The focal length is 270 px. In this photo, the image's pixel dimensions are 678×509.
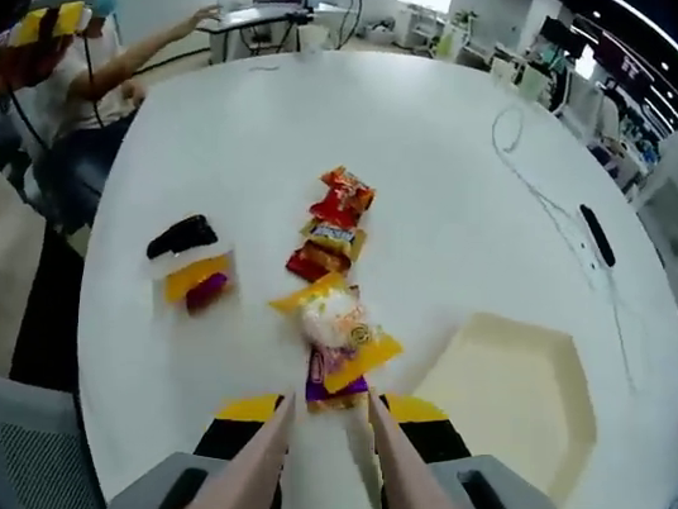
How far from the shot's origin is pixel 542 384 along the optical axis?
16.2cm

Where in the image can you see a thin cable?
(543, 199)

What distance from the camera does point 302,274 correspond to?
0.198 m

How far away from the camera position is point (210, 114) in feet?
1.083

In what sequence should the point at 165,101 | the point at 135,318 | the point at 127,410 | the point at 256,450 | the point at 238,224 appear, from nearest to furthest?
the point at 256,450
the point at 127,410
the point at 135,318
the point at 238,224
the point at 165,101

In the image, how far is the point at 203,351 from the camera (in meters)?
0.163

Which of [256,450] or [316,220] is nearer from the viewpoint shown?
[256,450]

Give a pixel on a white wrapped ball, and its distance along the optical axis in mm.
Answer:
[334, 317], 147 mm

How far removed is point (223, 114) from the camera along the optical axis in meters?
0.330

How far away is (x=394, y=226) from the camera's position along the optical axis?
0.238 m

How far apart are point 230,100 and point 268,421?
444 millimetres

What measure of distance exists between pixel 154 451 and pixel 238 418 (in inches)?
5.25

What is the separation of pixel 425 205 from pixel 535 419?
0.751 ft

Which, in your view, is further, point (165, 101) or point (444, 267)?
point (165, 101)

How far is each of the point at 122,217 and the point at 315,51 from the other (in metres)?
0.539

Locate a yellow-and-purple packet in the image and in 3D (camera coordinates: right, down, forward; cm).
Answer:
[197,280], at (-9.5, 1.6, 16.1)

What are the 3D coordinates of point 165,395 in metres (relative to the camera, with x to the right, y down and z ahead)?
(-0.124, 0.098, 0.141)

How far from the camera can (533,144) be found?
403 mm

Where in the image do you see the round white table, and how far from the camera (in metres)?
(454, 199), 0.268 metres

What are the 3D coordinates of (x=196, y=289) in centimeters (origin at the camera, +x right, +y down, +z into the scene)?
(-9.9, 2.3, 16.6)

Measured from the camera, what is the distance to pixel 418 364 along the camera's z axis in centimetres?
17.3

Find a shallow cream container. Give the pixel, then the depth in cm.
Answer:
(517,389), 16.1 cm

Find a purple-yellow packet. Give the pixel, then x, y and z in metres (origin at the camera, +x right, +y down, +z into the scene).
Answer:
(318, 388), at (-0.012, 0.080, 0.146)
